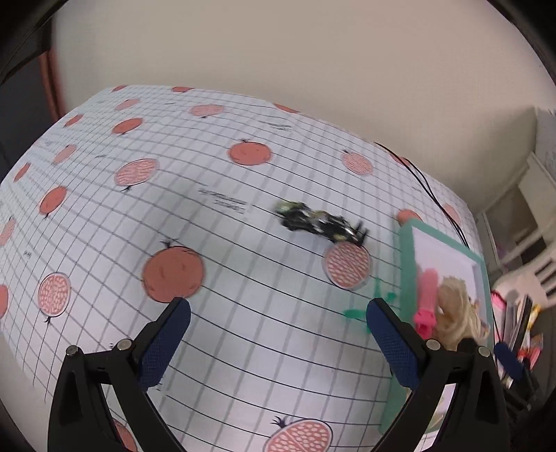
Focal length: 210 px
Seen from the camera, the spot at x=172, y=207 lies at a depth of 0.234 m.
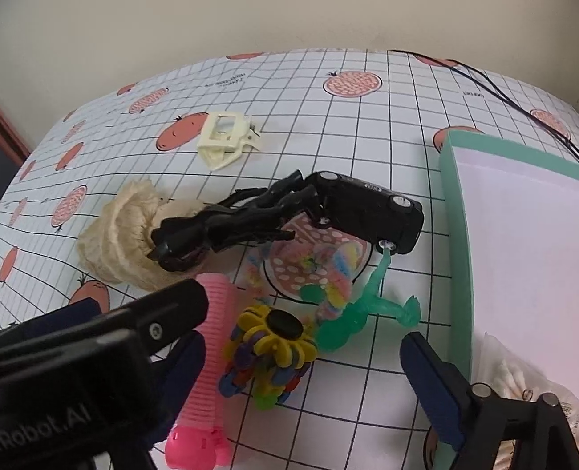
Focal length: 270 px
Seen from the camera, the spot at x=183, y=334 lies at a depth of 0.088 m.
